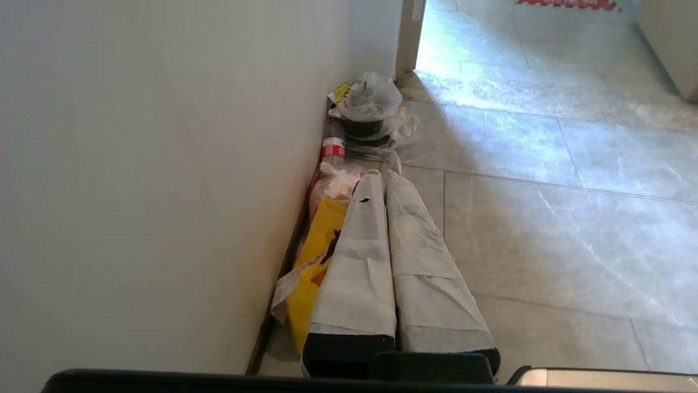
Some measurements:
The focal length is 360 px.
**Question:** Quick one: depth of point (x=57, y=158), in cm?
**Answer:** About 23.9 centimetres from the camera.

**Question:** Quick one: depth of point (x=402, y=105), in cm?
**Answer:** Roughly 135.4 centimetres from the viewpoint.

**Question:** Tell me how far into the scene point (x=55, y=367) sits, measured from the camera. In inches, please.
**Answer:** Roughly 10.4 inches.

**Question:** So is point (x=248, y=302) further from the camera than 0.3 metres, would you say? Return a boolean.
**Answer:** true

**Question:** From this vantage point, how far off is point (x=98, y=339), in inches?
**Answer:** Maybe 11.8 inches.

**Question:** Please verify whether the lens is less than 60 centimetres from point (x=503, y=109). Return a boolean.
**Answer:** false

